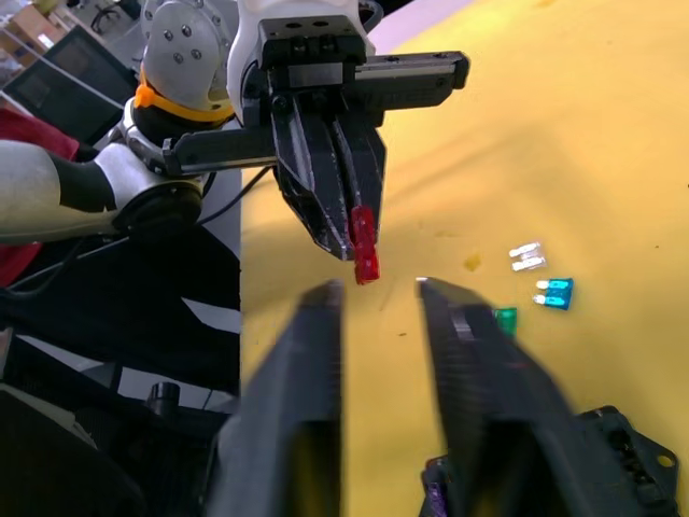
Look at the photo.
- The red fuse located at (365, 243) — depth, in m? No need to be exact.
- 0.11 m.
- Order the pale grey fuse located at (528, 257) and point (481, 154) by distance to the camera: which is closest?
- The pale grey fuse located at (528, 257).
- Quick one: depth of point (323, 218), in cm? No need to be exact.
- 13 cm.
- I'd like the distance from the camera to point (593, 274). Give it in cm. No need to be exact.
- 23 cm.
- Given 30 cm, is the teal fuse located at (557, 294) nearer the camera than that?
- Yes.
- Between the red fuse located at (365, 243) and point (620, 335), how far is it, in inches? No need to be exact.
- 7 in.
